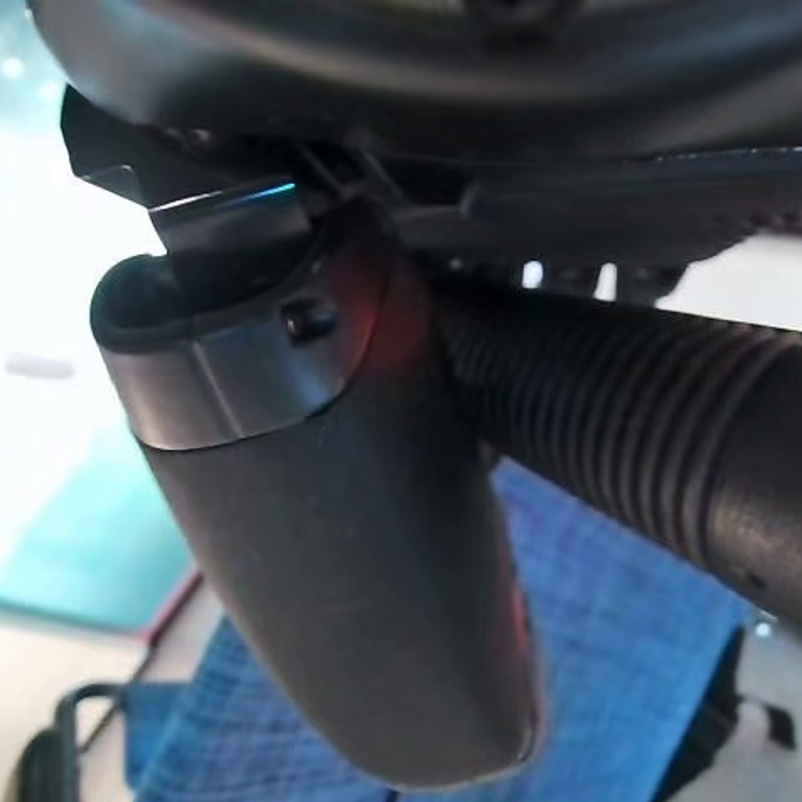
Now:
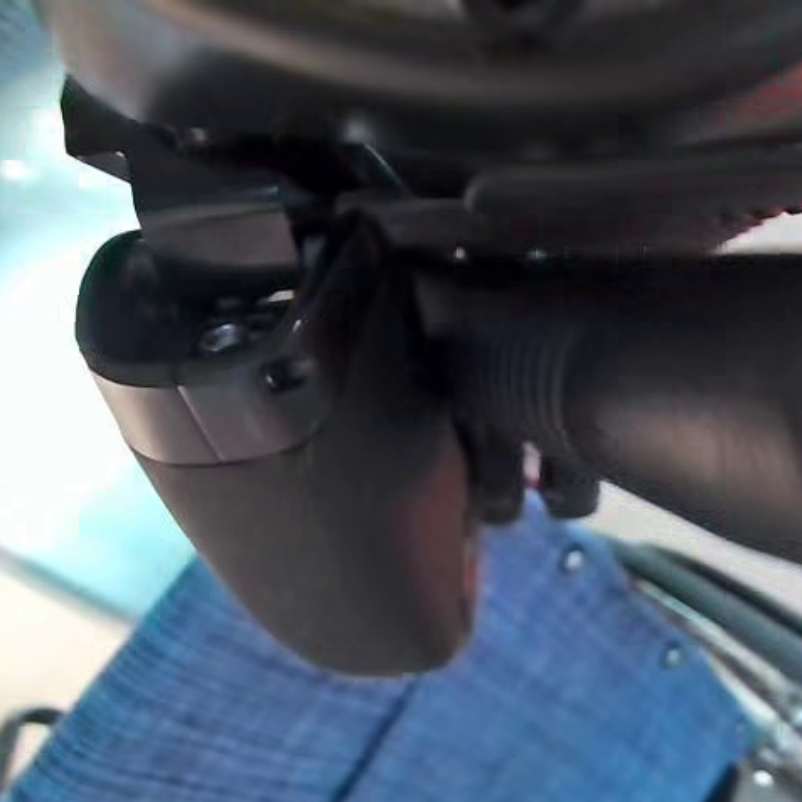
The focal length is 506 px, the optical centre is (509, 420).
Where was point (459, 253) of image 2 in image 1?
on the gripper
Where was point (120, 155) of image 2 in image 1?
on the gripper
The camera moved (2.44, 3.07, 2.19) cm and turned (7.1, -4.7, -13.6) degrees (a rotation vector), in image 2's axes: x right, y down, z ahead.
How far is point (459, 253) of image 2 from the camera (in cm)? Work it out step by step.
Same point in image 1: it moves with the camera, so can't triangulate
Estimated depth ≈ 6.8 cm
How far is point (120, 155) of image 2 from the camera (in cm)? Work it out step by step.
Same point in image 1: it moves with the camera, so can't triangulate
Estimated depth ≈ 5.4 cm
